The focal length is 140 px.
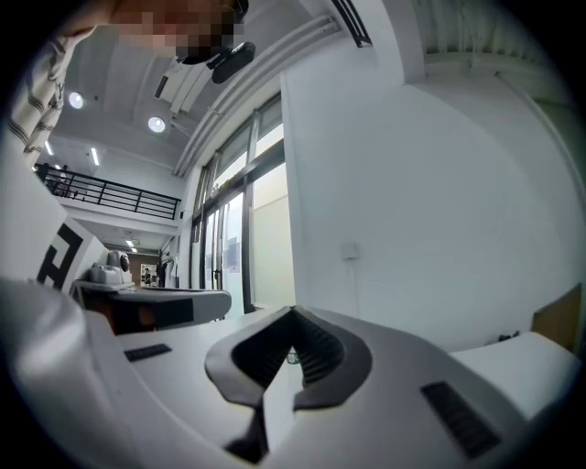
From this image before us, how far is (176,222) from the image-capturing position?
3491mm

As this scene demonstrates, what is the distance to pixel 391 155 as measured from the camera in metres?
0.617

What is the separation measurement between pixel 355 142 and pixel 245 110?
9.838 ft

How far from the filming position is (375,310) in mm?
566

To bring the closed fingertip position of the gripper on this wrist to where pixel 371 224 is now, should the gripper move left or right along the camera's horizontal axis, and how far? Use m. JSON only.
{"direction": "right", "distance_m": 0.398}

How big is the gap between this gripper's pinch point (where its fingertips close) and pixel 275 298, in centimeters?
137.9

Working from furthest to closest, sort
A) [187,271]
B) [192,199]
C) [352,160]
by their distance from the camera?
[192,199], [187,271], [352,160]

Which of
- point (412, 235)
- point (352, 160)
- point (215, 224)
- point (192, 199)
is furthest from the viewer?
point (192, 199)

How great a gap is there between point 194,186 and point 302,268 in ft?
13.712

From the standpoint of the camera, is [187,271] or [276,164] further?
[187,271]

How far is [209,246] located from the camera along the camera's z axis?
239.4 centimetres

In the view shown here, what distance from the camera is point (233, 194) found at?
82.72 inches

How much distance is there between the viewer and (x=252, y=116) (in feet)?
7.444

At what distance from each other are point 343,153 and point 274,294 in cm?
137.8

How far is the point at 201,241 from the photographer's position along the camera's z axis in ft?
8.269

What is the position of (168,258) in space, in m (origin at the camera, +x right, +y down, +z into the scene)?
(-3.128, 0.596, 2.722)

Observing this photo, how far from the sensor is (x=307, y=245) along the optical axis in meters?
0.849

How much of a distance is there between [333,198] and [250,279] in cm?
133.5

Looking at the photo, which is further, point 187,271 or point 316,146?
point 187,271

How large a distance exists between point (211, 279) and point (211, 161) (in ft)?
11.180

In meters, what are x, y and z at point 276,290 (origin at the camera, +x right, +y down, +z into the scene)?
(-0.188, 0.570, 1.343)

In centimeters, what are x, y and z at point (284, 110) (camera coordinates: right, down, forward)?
(-11.5, -140.6, 124.8)

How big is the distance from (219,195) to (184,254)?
1.912 metres

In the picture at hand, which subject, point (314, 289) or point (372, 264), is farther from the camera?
point (314, 289)

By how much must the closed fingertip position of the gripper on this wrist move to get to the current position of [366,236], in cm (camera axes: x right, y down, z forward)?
(37.4, -4.3, 55.0)

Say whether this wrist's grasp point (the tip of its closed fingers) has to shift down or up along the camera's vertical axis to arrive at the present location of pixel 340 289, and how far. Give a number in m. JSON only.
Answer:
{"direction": "down", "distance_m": 0.236}

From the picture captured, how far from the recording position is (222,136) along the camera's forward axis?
111.20 inches
